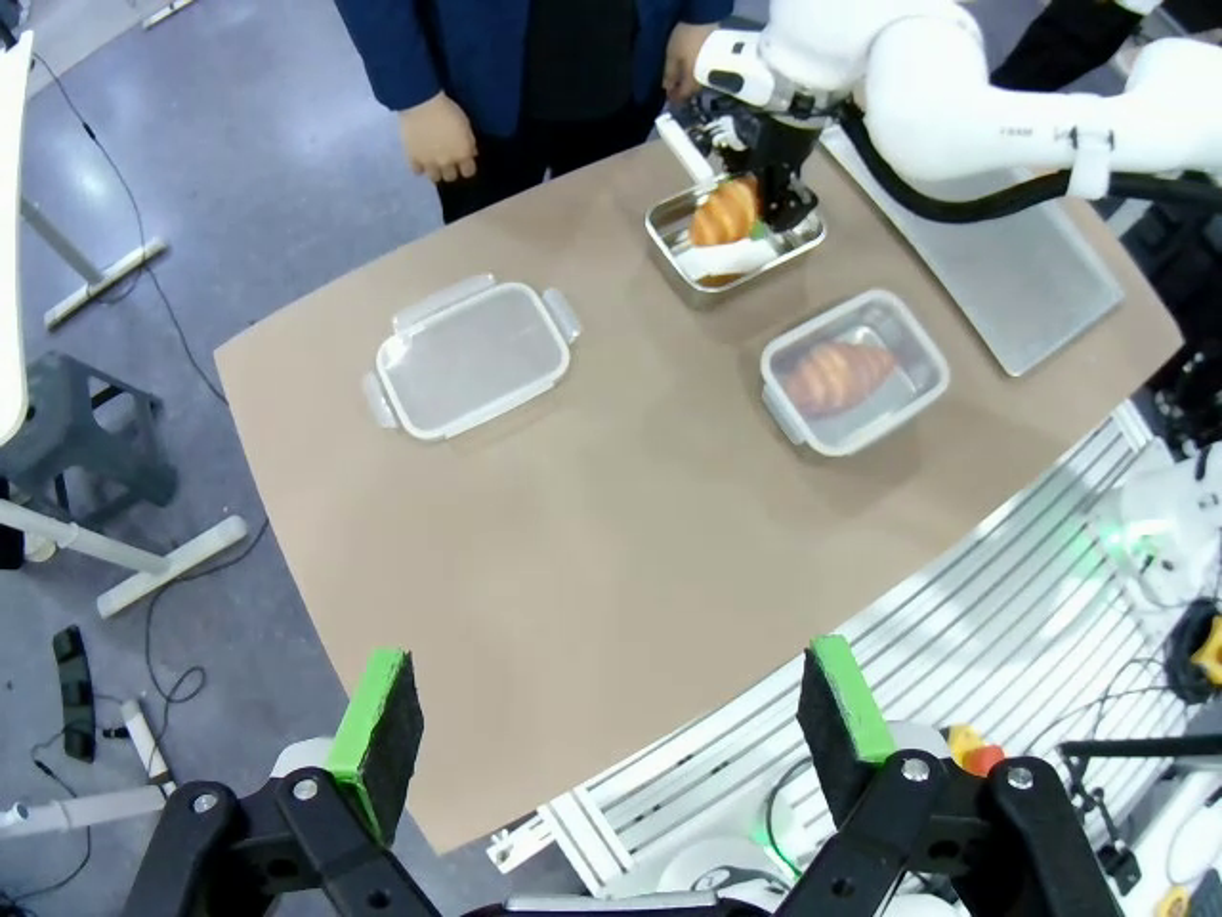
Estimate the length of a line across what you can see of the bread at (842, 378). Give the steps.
Actual span: about 7.8 cm
Endpoints: (815, 347), (862, 402)
Span in pixels = sqrt((862 - 815)^2 + (402 - 347)^2) = 72 px
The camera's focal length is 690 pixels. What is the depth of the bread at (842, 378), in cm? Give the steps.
Depth = focal length * actual span / span in pixels = 690 * 7.8 / 72 = 74.8 cm
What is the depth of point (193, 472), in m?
1.564
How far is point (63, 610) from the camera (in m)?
1.427
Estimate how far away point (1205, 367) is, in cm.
167.0
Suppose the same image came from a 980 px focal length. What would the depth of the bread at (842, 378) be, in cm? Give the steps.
Depth = focal length * actual span / span in pixels = 980 * 7.8 / 72 = 106.2 cm
